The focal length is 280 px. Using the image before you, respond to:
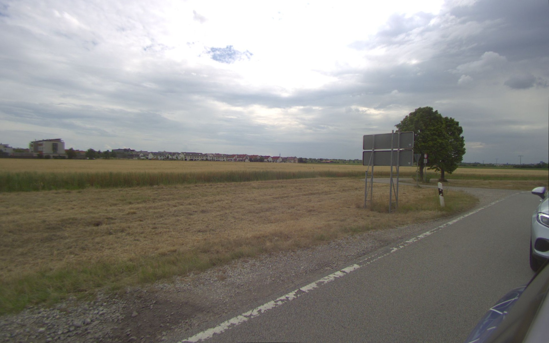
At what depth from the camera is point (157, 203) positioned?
10.9 meters

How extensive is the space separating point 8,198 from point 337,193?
48.7 feet

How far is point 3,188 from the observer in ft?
42.8

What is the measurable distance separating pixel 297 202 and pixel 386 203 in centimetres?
358

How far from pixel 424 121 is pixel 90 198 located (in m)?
32.4

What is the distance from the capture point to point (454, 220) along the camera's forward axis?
8.14 metres

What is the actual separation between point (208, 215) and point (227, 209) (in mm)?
1412

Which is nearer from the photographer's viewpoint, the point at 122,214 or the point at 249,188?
the point at 122,214

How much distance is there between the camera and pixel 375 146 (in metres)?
11.6

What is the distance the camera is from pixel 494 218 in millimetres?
8571

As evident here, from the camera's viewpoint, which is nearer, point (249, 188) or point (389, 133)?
point (389, 133)

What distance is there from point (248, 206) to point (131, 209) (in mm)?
4066

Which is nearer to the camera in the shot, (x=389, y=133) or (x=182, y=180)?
(x=389, y=133)

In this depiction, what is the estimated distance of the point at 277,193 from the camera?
49.5 feet

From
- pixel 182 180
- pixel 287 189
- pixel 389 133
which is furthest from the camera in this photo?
pixel 182 180

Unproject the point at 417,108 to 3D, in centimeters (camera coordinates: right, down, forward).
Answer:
(1710, -673, 3317)

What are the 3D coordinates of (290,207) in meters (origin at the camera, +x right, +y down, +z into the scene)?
(0.77, 1.50, 11.18)

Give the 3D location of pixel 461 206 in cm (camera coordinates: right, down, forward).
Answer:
(705, 135, 1052)

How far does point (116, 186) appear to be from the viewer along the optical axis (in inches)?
660

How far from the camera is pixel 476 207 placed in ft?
35.8

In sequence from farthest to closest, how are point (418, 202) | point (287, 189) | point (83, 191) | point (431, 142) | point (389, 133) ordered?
point (431, 142), point (287, 189), point (83, 191), point (418, 202), point (389, 133)

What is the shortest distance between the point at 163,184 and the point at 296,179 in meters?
12.6

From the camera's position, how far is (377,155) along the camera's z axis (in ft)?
37.8
